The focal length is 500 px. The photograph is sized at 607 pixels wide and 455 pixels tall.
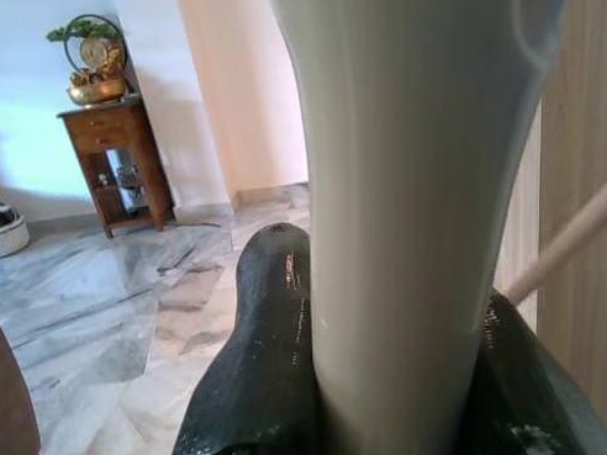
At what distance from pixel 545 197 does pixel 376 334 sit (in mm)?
813

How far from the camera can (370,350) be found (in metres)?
0.057

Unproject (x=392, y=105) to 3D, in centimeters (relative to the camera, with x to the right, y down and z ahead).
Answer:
(1.1, -1.5, 6.0)

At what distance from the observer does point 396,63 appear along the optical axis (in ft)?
0.189

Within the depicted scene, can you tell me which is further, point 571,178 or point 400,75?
point 571,178

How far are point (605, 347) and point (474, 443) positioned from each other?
0.956 m

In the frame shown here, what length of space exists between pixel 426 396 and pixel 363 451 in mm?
13

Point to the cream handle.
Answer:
[405, 202]

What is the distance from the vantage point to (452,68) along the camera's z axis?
2.16 inches

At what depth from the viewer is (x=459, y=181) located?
6.2 cm

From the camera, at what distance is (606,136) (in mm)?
729

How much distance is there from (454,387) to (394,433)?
10 mm

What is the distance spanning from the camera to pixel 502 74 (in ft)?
0.186

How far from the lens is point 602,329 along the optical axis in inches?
32.79

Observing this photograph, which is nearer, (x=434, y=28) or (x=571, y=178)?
(x=434, y=28)

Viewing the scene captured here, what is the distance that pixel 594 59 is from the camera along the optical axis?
700 mm

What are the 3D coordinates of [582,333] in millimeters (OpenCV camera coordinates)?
(493, 187, 841)
